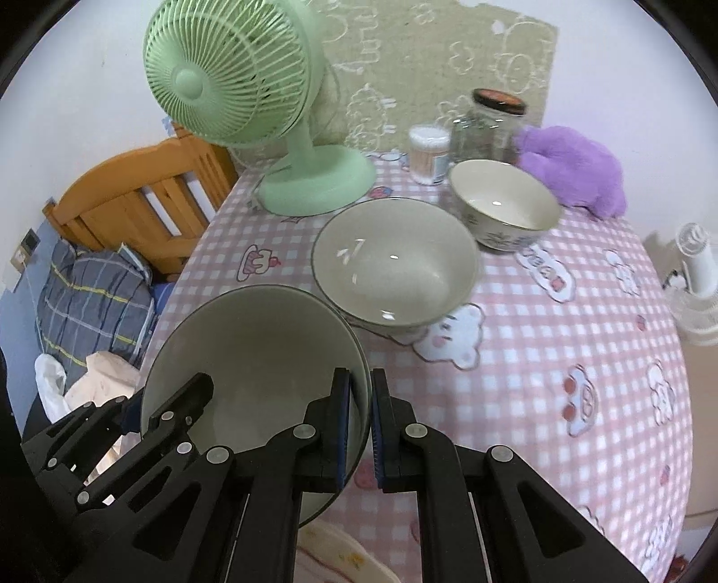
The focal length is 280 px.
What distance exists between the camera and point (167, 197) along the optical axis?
0.499 meters

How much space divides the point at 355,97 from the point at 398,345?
0.371 m

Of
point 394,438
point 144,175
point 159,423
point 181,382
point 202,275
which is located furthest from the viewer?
point 144,175

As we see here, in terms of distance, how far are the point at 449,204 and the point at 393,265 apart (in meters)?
0.151

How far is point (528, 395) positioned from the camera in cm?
19.7

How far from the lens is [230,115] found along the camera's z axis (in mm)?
186

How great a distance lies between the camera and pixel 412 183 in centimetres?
35.7

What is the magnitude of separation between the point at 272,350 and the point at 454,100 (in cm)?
42.3

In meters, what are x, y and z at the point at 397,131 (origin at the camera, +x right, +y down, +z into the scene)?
(0.066, -0.285, 0.380)

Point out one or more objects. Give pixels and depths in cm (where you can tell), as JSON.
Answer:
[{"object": "cotton-swab tub", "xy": [429, 155], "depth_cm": 31.1}, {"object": "table", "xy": [539, 359], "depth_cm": 21.2}, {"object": "purple plush", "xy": [575, 171], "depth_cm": 27.3}, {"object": "green fan", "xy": [269, 117], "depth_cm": 20.1}, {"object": "wide pale bowl", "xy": [251, 350], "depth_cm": 15.0}, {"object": "glass jar", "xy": [489, 128]}]

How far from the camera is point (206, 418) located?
13.8 cm

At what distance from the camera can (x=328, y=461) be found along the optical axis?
0.228 feet

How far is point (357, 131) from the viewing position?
15.29 inches

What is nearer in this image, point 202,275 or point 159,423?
point 159,423

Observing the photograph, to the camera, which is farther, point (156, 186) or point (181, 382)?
point (156, 186)

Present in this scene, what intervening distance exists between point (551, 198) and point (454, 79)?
0.762ft

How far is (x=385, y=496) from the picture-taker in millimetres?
171

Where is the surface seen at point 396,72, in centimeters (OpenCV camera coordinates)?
(5.8, -34.2, 29.0)
